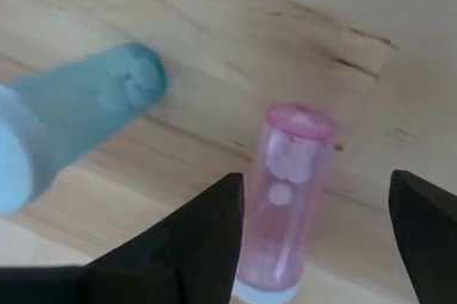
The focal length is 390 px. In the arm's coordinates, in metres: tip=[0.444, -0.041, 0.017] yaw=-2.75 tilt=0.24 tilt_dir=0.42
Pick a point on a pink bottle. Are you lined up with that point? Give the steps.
Pink bottle: at (287, 198)
Spot straight below the gripper: (325, 173)
Offset right in the image: about -0.011 m
Offset up in the image: about -0.007 m
Image right, in the arm's axes = (cos(yaw), sin(yaw)) = (cos(-2.75), sin(-2.75)) = (-0.924, -0.382)
Image up, in the arm's axes = (-sin(yaw), cos(yaw)) = (0.382, -0.924)
Move = offset right * image right + offset up * image up = -0.011 * (-0.924, -0.382) + (-0.007) * (0.382, -0.924) = (0.007, 0.011) m
Target = tip + move = (0.444, -0.041) + (0.007, 0.011) = (0.451, -0.030) m
Distance to move = sqrt(0.007^2 + 0.011^2) = 0.013 m
Lined up (within 0.02 m)? 0.013 < 0.02, so yes
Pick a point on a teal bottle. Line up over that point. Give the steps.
Teal bottle: at (29, 133)
Spot straight below the gripper: (325, 173)
Offset right in the image: about -0.046 m
Offset up in the image: about 0.031 m
Image right, in the arm's axes = (cos(yaw), sin(yaw)) = (cos(-2.75), sin(-2.75)) = (-0.924, -0.382)
Image up, in the arm's axes = (-sin(yaw), cos(yaw)) = (0.382, -0.924)
Move = offset right * image right + offset up * image up = -0.046 * (-0.924, -0.382) + 0.031 * (0.382, -0.924) = (0.054, -0.011) m
Target = tip + move = (0.444, -0.041) + (0.054, -0.011) = (0.498, -0.052) m
Distance to move = sqrt(0.054^2 + (-0.011)^2) = 0.055 m
Lined up to begin with (within 0.02 m)? 0.055 >= 0.02, so no
